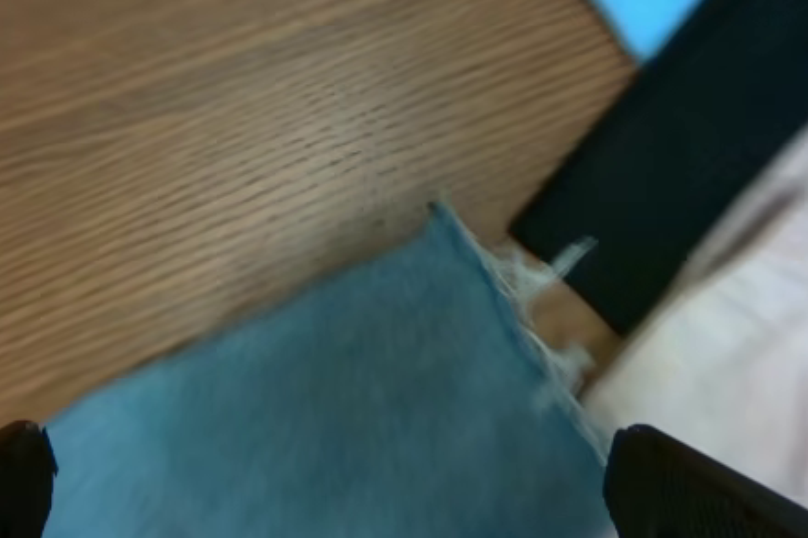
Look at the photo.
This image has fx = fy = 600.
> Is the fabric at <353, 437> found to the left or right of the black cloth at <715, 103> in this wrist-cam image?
left
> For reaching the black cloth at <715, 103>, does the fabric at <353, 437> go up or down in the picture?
up
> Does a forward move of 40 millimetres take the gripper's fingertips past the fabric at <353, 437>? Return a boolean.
false
